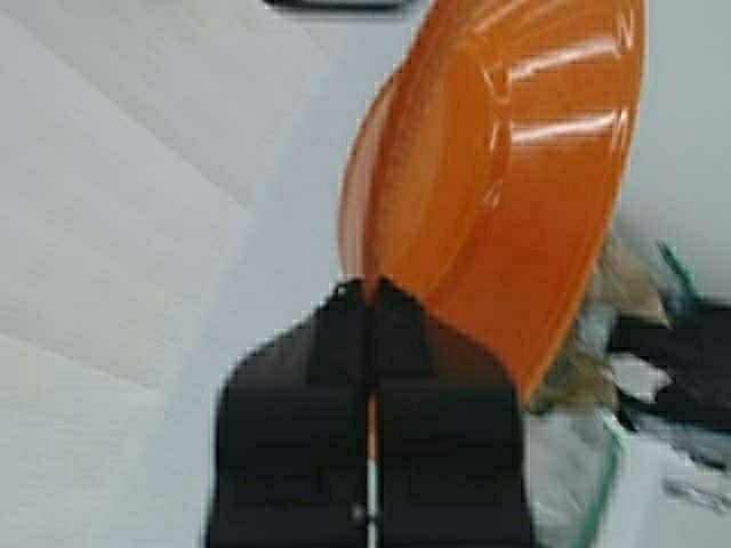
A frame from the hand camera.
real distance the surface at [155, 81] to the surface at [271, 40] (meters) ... 0.10
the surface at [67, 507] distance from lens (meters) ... 0.43
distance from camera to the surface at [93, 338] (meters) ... 0.43
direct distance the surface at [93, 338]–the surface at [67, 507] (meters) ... 0.10
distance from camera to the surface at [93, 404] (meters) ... 0.44
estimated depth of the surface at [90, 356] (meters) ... 0.43
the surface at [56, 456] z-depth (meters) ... 0.42
